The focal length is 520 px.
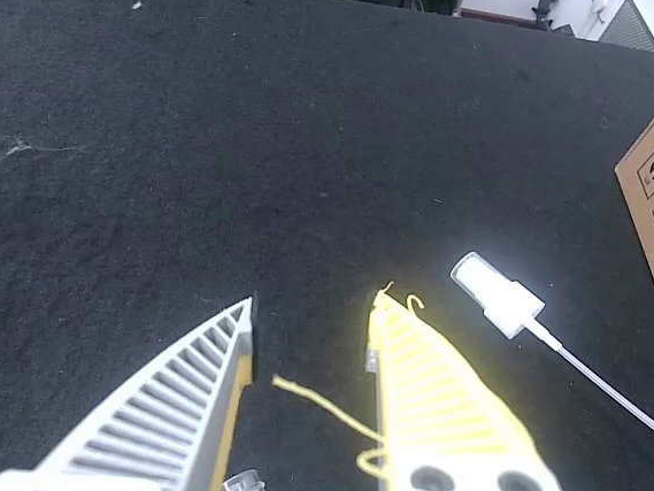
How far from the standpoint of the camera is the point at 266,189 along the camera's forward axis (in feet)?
0.94

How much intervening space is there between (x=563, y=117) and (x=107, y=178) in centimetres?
30.1

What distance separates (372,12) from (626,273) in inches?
10.50

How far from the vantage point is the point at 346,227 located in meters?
0.28

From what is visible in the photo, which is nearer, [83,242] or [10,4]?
[83,242]

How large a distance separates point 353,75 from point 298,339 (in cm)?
20.5

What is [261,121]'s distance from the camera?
1.044 ft

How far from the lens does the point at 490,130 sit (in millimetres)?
347

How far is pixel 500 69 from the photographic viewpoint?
39.1 centimetres

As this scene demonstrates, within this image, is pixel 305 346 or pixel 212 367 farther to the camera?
pixel 305 346

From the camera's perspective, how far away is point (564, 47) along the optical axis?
422 millimetres

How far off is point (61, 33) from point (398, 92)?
228 mm

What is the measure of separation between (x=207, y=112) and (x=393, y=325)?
237 millimetres

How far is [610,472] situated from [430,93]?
0.25m

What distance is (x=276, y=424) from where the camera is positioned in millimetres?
213

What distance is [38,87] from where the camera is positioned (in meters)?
0.31

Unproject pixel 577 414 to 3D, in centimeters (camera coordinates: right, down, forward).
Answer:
(11.0, 7.4, 23.6)

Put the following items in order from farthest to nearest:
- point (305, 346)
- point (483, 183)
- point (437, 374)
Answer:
point (483, 183) > point (305, 346) > point (437, 374)

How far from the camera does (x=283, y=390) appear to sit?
0.22 m

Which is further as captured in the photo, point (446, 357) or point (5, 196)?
point (5, 196)

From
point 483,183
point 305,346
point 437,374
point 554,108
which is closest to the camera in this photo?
point 437,374

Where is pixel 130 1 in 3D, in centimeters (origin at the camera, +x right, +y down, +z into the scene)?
(-14.2, -17.6, 37.2)

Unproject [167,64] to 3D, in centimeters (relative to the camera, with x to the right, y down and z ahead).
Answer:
(-10.4, -11.8, 33.6)
